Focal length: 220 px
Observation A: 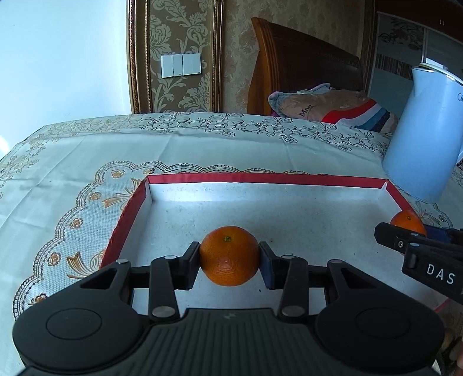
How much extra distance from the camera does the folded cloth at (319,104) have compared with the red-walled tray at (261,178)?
Approx. 764 mm
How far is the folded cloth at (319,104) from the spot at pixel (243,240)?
Approx. 1088 mm
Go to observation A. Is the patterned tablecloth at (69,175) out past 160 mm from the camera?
Yep
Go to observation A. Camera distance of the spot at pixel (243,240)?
Approx. 134 mm
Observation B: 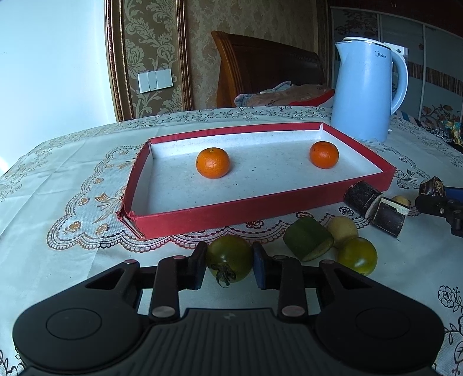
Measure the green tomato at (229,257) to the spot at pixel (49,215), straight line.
Approx. 263 mm
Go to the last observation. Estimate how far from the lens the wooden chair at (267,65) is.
Approx. 1393 mm
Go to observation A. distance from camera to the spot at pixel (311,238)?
Approx. 213 mm
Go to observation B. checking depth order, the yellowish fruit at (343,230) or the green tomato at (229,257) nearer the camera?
The green tomato
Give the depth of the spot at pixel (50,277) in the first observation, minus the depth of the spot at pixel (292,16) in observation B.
-1500 mm
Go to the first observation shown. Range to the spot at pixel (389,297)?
Approx. 56 mm
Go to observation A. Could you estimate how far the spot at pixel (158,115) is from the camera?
Approx. 500 mm
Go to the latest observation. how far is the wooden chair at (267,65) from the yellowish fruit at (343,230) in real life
Approx. 1533 mm
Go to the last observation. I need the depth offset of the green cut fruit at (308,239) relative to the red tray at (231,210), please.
Approx. -36 mm
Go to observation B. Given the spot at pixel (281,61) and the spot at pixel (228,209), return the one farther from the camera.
The spot at pixel (281,61)
